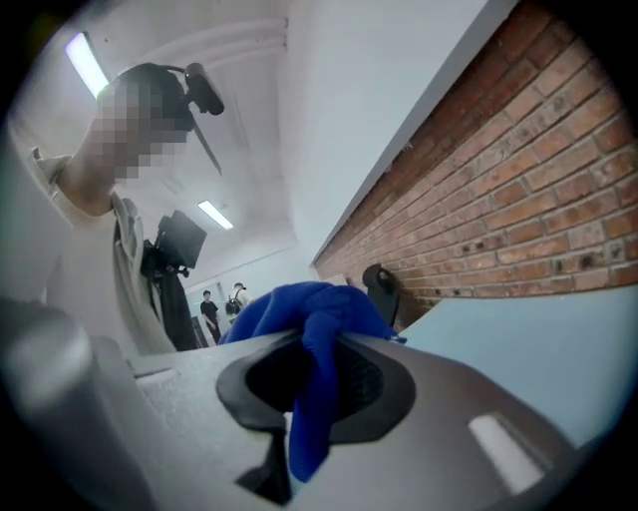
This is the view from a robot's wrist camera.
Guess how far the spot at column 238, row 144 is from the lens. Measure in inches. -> Around 64.9 in.
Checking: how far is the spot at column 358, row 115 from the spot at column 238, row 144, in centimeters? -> Looks like 194.2 cm.
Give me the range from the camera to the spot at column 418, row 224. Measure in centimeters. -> Estimated at 63.1 cm.
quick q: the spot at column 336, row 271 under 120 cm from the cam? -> no
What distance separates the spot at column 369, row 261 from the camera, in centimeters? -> 121.7 cm, roughly.
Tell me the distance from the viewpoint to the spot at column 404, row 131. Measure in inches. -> It's about 15.6 in away.
